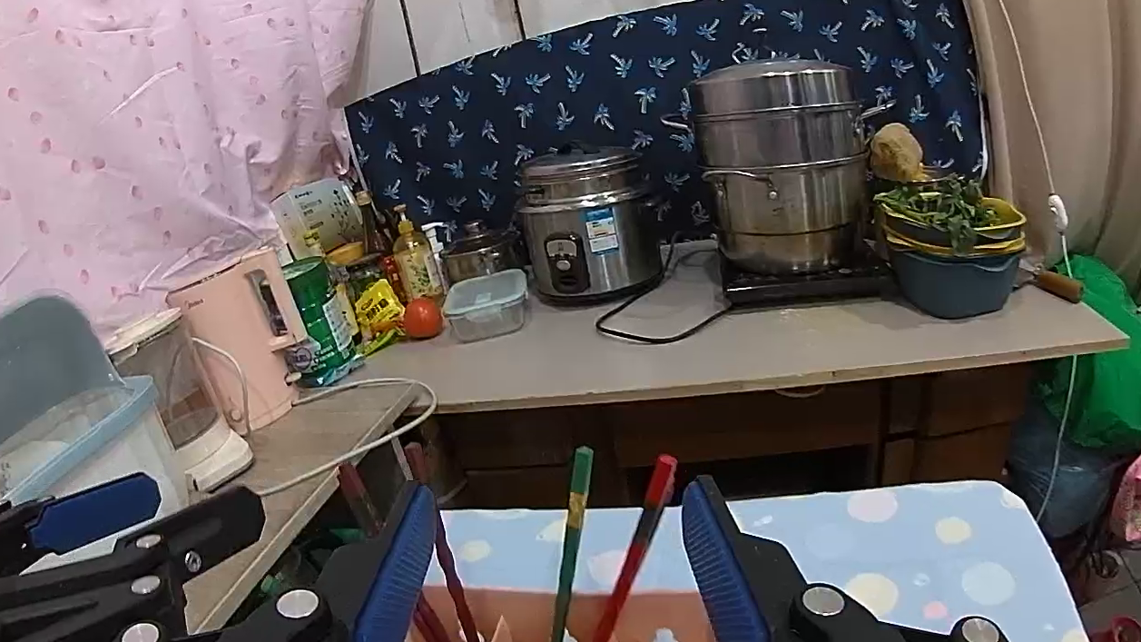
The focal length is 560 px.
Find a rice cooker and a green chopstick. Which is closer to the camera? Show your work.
Rice cooker: pixel (587, 204), depth ≈ 92.6 cm
Green chopstick: pixel (556, 639), depth ≈ 27.9 cm
Comparison: 27.9 < 92.6
Answer: green chopstick
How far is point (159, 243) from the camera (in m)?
0.749
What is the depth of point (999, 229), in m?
0.572
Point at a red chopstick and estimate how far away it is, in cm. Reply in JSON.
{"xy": [663, 483], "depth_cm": 22.9}
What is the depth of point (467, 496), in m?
1.023
